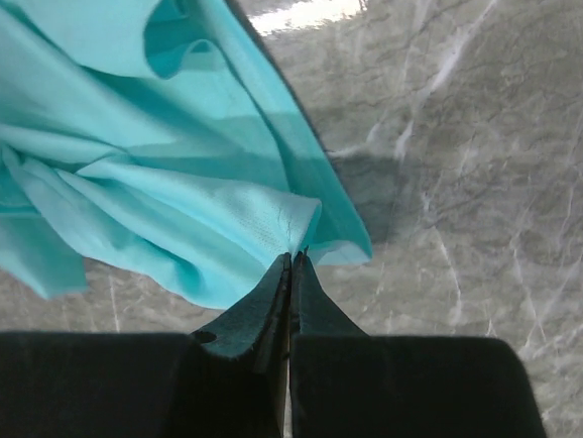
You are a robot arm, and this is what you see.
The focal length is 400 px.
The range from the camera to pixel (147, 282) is 0.35 m.
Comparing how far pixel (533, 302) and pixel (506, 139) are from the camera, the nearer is pixel (506, 139).
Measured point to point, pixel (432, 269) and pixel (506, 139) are 0.08 m apart.
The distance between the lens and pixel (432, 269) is 0.22 m.
